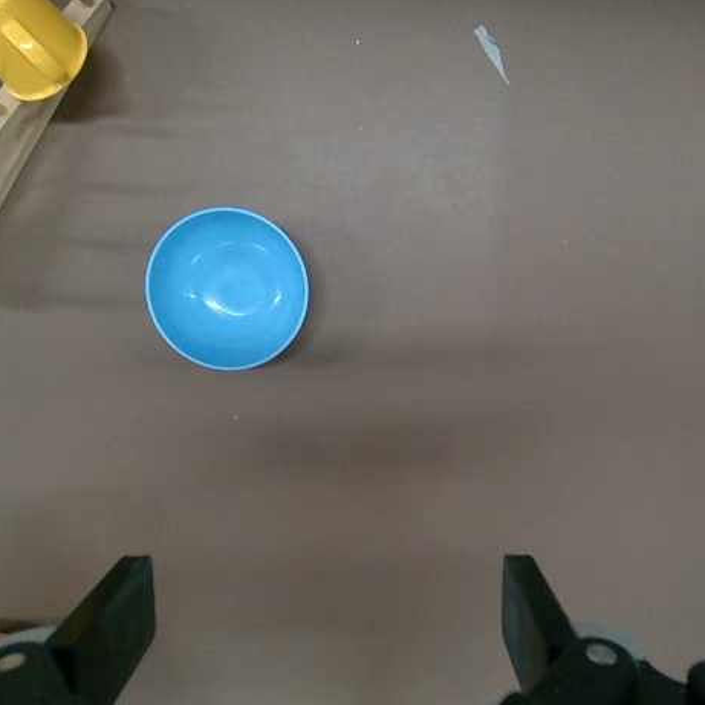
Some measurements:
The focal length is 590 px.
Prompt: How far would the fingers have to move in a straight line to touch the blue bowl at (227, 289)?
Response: About 39.8 centimeters

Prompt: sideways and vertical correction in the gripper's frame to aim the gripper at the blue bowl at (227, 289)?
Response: Left by 11.6 centimeters, up by 7.9 centimeters

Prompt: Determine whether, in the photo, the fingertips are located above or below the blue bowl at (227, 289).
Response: Below

